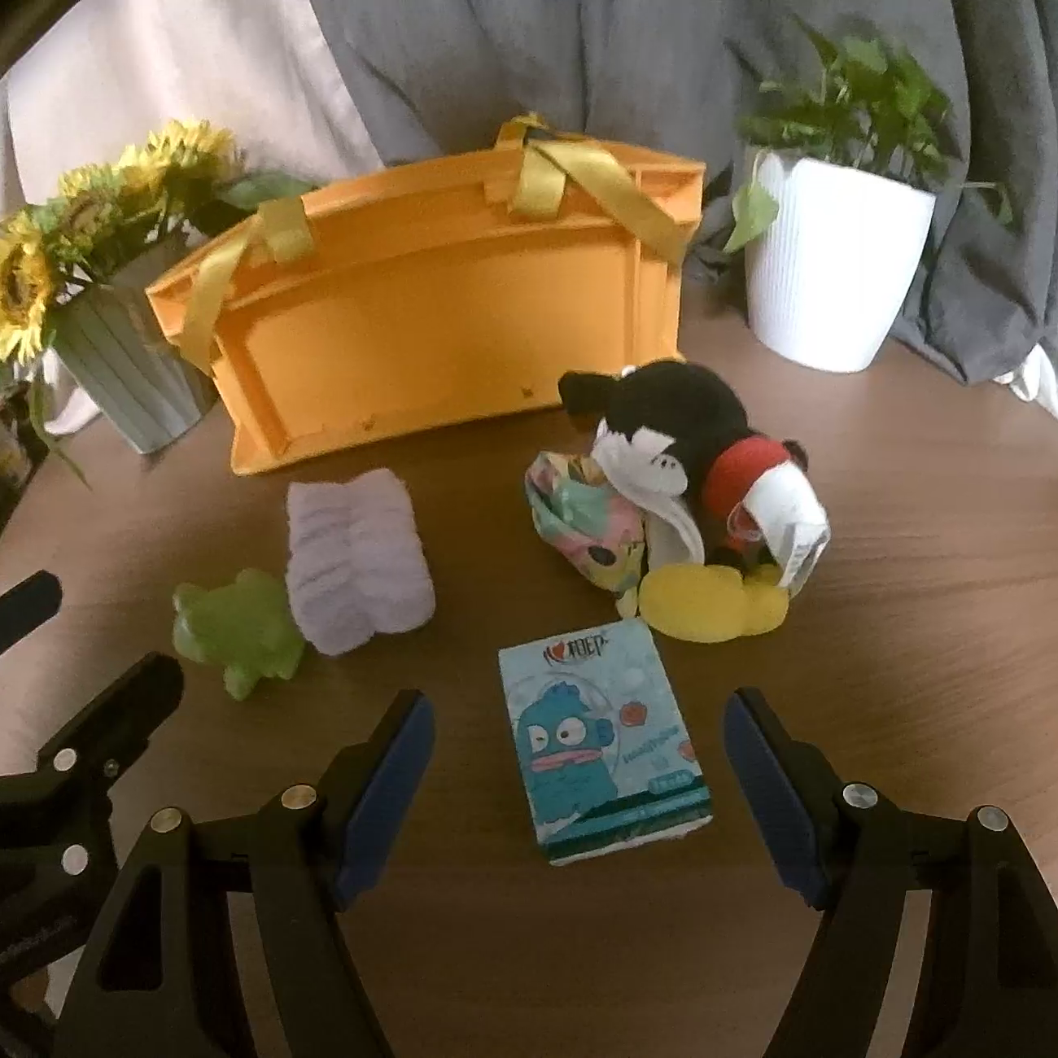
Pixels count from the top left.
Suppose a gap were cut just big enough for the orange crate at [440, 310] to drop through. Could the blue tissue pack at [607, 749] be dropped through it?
Yes
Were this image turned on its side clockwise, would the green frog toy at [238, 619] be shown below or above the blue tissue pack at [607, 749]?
Above
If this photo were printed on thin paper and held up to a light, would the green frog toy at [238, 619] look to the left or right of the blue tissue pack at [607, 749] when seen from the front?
Left
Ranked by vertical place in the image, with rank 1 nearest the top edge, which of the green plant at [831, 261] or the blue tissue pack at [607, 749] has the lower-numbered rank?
The green plant
